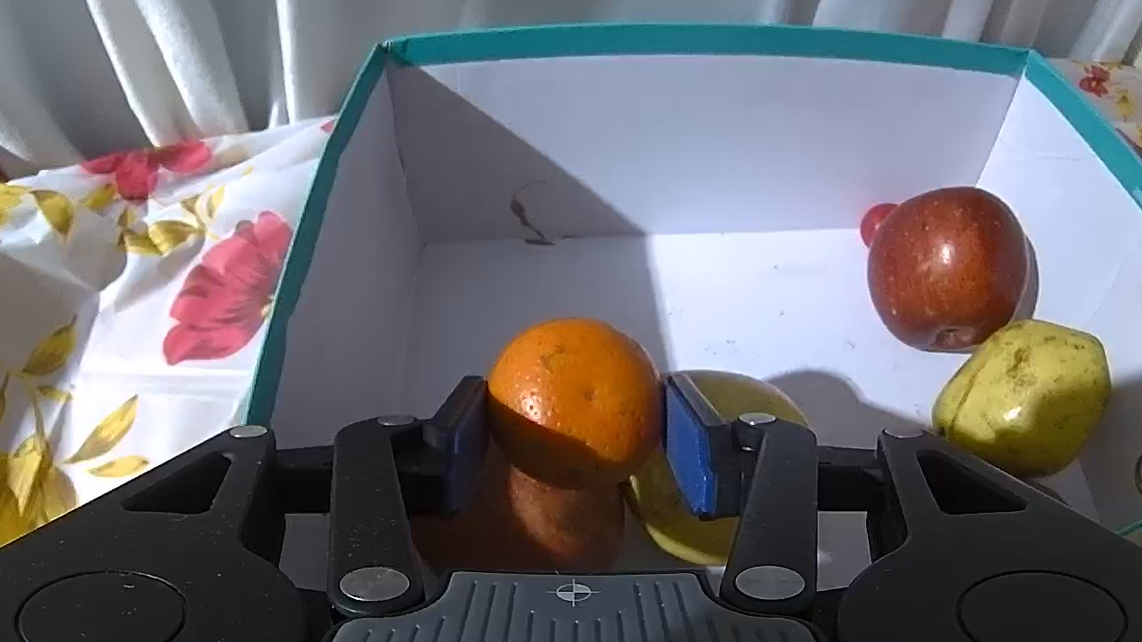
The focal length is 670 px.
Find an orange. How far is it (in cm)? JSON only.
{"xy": [576, 402], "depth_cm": 12.5}
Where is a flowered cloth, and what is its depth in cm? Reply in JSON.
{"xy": [54, 333], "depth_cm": 25.9}
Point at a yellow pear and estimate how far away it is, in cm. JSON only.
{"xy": [1025, 405], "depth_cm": 18.6}
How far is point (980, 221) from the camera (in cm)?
22.0
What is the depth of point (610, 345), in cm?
13.3
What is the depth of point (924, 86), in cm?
25.8
